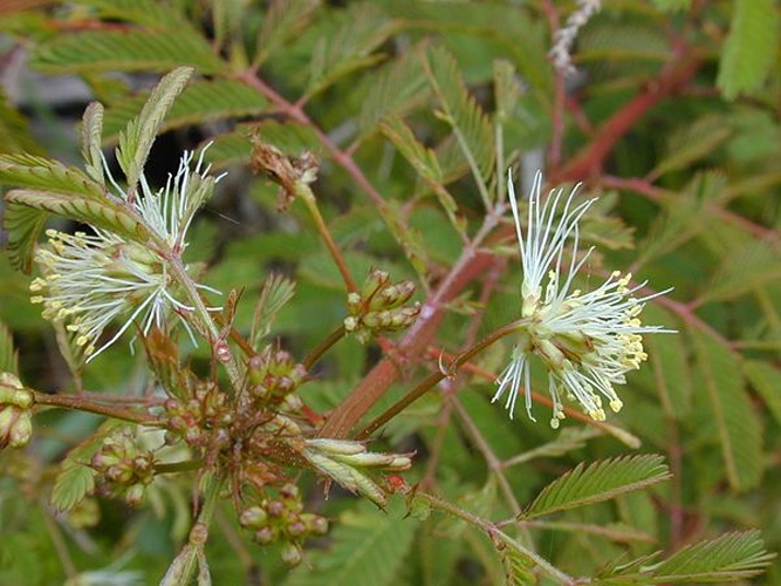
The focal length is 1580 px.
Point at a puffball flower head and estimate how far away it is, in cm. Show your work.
Position in the image: (569, 315)
Edges: (539, 172), (593, 418)
Span in the image = sqrt((593 - 539)^2 + (418 - 172)^2) = 252 px
Physical span ≈ 3.0 cm
Distance from the camera = focal length * physical span / span in the image = 1580 * 3.0 / 252 = 18.8 cm
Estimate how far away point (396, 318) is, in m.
0.189
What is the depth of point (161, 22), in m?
0.261
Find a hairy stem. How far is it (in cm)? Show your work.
Position in the image: (95, 408)
Edges: (33, 394), (159, 421)
Span in the image = sqrt((159 - 33)^2 + (421 - 394)^2) = 129 px
Physical span ≈ 1.5 cm
Distance from the camera = focal length * physical span / span in the image = 1580 * 1.5 / 129 = 18.4 cm
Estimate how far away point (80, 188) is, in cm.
17.8
